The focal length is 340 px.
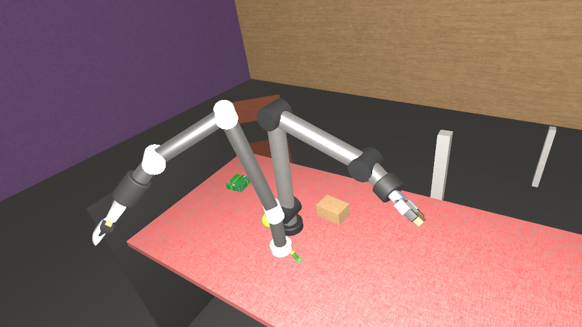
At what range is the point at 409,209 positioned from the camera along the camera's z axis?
2.783 feet

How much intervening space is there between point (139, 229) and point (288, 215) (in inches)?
32.98

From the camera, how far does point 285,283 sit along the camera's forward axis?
106.4cm

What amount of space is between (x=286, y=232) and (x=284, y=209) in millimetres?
102

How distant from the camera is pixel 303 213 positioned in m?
1.328

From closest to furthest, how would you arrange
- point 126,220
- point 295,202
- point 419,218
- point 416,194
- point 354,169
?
point 419,218, point 354,169, point 295,202, point 416,194, point 126,220

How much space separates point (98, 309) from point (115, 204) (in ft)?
5.799

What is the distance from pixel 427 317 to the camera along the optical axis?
910 mm

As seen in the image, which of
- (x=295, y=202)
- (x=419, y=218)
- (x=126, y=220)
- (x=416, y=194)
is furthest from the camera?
(x=126, y=220)

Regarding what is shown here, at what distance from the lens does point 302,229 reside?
4.103 feet

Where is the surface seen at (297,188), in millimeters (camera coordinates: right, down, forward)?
(27, 110, 1472)

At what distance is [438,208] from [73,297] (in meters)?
2.436

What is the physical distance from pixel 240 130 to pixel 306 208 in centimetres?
55.9

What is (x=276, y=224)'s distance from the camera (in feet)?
3.586

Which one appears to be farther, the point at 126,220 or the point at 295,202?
the point at 126,220

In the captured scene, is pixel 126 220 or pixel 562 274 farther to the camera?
pixel 126 220

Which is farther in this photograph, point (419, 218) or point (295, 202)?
point (295, 202)

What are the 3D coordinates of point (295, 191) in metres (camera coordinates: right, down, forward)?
(0.018, 0.120, 1.458)

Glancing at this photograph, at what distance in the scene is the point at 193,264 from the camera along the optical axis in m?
1.186

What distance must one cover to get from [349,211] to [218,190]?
24.31 inches

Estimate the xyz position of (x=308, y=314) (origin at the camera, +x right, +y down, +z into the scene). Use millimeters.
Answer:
(51, 435, 964)

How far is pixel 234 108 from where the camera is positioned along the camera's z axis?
2.861 ft

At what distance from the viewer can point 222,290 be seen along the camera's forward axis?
42.30 inches
